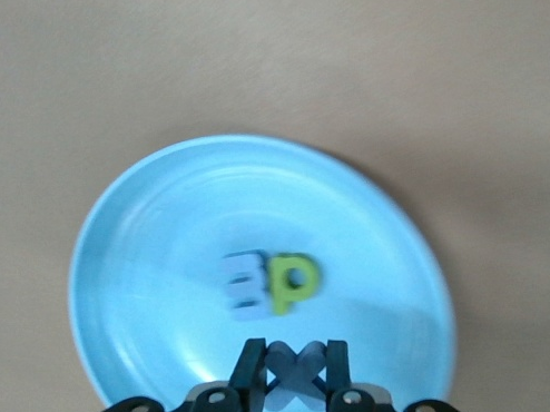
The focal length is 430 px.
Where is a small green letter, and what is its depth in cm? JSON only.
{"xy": [294, 274], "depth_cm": 22.1}
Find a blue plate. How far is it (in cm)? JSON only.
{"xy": [164, 323], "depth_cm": 24.4}
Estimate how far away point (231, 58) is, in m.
0.211
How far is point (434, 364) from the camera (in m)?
0.205
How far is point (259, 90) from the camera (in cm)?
21.1
